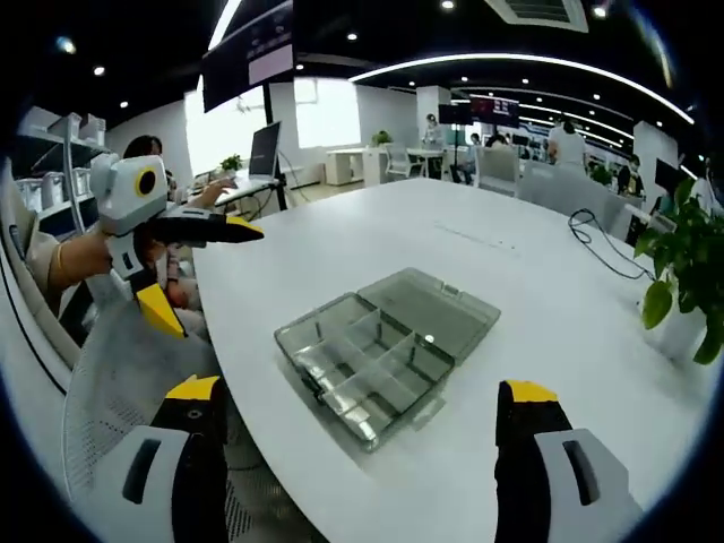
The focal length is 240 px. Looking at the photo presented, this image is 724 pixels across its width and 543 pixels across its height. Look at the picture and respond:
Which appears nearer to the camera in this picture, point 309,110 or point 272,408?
point 272,408

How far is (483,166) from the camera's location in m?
1.759

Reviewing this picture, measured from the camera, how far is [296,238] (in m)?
0.595

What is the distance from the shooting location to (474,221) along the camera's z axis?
2.084 ft

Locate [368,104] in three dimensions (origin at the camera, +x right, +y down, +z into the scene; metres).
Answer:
(0.124, -4.134, 4.680)

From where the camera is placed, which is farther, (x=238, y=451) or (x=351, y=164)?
(x=351, y=164)

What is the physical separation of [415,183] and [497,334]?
0.973 m

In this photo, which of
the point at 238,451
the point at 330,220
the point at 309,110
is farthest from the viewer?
the point at 309,110

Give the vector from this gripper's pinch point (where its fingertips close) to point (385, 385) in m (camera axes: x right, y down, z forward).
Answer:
(0.019, 0.049, 0.101)

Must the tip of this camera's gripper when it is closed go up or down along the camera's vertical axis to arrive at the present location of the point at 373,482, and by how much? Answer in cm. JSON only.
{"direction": "down", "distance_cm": 11.3}

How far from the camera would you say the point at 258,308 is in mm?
361

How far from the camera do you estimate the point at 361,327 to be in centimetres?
25.9

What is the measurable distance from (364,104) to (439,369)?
6.095 metres

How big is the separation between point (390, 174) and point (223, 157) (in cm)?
314.5

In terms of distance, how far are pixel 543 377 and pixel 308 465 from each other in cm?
27.3

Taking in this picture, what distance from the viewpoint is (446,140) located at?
3360 mm

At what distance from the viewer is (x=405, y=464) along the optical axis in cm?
16.0

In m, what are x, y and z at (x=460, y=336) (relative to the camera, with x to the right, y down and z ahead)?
(0.109, 0.067, 0.246)

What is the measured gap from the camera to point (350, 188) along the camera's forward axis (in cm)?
427.1

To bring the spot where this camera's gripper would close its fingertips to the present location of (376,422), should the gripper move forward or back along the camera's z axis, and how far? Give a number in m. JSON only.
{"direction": "forward", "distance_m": 0.074}

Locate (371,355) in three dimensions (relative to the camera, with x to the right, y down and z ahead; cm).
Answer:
(1.0, 9.4, 27.3)

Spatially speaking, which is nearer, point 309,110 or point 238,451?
point 238,451

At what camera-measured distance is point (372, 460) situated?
0.165 meters

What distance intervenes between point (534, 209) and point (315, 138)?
4.852 meters

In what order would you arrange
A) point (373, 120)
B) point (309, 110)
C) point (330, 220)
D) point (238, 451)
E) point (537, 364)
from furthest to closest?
point (373, 120), point (309, 110), point (330, 220), point (537, 364), point (238, 451)

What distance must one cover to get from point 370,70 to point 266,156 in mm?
5112

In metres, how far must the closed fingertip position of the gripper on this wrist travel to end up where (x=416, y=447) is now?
0.114
